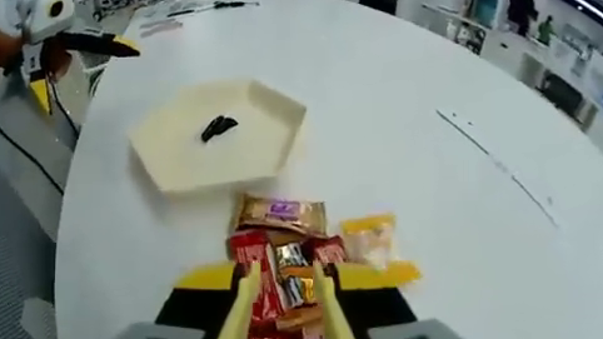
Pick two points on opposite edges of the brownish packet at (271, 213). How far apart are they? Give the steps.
Real size ~ 8.0 cm
Opposite edges: (236, 211), (326, 218)
Size in the image = sqrt((326 - 236)**2 + (218 - 211)**2) = 90 px
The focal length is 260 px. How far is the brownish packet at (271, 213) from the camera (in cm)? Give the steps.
Distance from the camera = focal length * real size / size in the image = 260 * 8.0 / 90 = 23.1 cm
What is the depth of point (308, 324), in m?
0.15
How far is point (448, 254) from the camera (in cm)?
20.6
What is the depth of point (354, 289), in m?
0.08
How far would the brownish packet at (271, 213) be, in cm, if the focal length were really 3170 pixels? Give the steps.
Distance from the camera = focal length * real size / size in the image = 3170 * 8.0 / 90 = 281.8 cm
